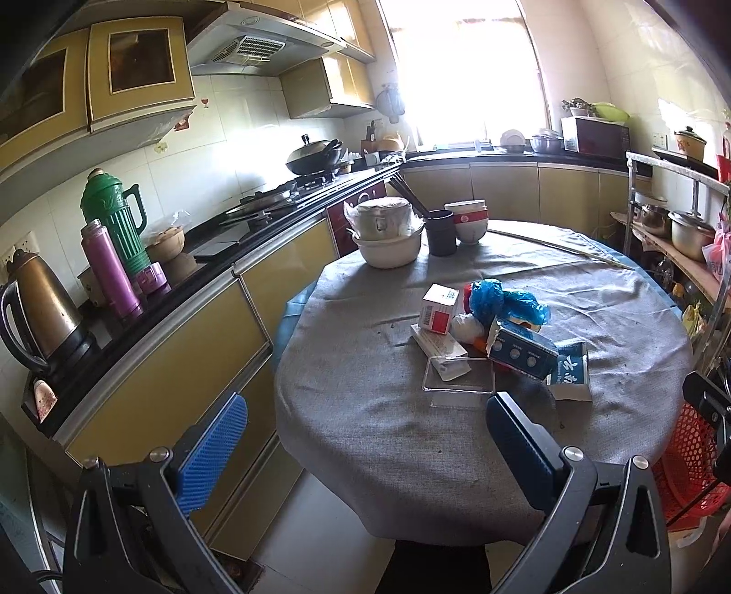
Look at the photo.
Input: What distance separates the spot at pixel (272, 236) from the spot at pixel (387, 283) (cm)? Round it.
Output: 33 cm
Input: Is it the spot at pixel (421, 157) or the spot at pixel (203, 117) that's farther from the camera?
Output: the spot at pixel (421, 157)
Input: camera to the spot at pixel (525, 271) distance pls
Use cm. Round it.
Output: 54 cm
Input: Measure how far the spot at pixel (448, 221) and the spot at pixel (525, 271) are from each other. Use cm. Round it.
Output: 22 cm
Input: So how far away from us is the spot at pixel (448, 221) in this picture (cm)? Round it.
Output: 65 cm
